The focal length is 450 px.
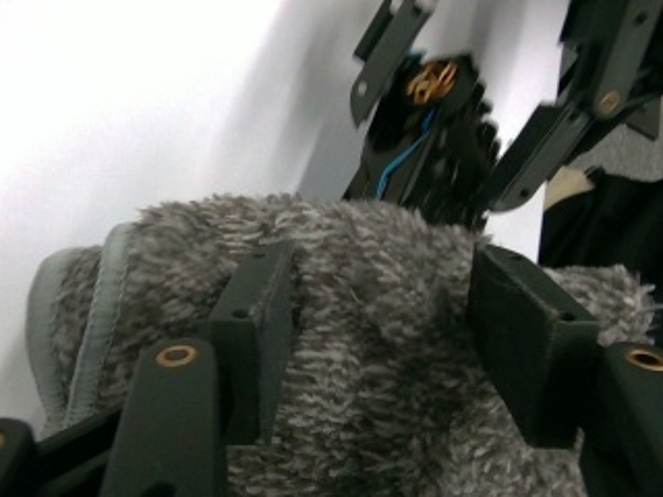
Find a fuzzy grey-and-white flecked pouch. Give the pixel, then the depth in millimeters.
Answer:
(390, 311), 108 millimeters

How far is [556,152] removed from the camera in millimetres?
140

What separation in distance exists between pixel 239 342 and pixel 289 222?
0.040 meters

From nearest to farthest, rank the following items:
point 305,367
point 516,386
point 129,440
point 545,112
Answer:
1. point 129,440
2. point 516,386
3. point 305,367
4. point 545,112

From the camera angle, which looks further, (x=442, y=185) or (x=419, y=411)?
(x=442, y=185)

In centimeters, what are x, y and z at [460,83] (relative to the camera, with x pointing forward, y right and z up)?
(14.5, 4.2, 5.4)

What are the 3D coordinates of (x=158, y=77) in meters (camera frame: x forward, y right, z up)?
(0.181, -0.069, 0.069)

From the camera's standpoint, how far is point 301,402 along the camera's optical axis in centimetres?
10.3

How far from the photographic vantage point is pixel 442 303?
0.100m

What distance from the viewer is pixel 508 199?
0.146m

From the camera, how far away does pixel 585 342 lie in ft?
0.213

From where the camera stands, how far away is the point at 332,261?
0.341ft

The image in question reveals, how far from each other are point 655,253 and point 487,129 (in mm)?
224

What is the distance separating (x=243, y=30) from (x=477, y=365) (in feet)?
0.571

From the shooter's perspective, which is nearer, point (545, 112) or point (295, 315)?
point (295, 315)

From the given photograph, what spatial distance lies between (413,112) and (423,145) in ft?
0.038

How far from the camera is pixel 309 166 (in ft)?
0.621

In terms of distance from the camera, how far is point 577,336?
0.065 meters
